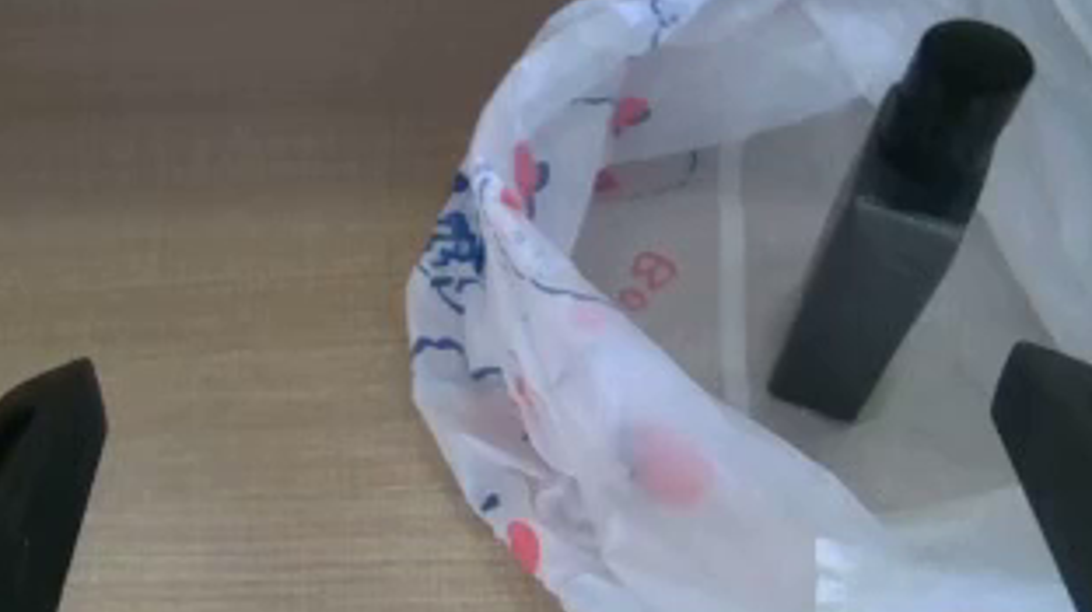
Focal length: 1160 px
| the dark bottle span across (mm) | 33 |
